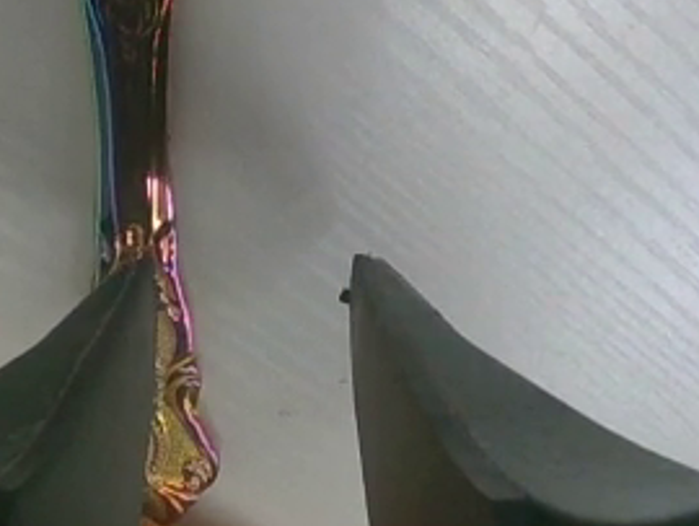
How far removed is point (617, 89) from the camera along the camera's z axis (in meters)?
0.153

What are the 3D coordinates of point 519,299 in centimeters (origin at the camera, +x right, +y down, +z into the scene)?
(2.8, 0.6, 17.4)

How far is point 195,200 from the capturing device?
15.7cm

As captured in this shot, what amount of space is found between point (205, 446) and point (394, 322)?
0.077 m

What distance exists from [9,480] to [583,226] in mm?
115

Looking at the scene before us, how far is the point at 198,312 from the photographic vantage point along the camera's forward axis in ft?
0.553

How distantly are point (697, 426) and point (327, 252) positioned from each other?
79 millimetres

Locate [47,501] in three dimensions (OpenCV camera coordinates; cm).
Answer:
(-2.2, 1.8, 7.5)

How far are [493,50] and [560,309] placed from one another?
0.050 metres

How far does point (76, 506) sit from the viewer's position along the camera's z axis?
8.5 cm

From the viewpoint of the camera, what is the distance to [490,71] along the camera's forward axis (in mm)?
150

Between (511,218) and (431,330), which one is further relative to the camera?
(511,218)

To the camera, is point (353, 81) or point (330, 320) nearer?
point (353, 81)

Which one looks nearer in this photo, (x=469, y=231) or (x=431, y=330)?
(x=431, y=330)

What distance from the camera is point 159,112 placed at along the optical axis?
0.477 ft

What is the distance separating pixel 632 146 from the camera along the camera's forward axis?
15.9 centimetres

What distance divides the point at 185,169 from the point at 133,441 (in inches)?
1.93

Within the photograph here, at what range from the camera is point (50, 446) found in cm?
8.1

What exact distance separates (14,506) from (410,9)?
0.098 m

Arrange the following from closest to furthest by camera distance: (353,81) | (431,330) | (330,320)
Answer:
(431,330) → (353,81) → (330,320)

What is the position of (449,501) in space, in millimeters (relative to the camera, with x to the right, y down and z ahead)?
(7, 18, 80)

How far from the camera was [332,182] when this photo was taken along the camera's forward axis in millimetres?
157

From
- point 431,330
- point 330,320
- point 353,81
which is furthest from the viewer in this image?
point 330,320
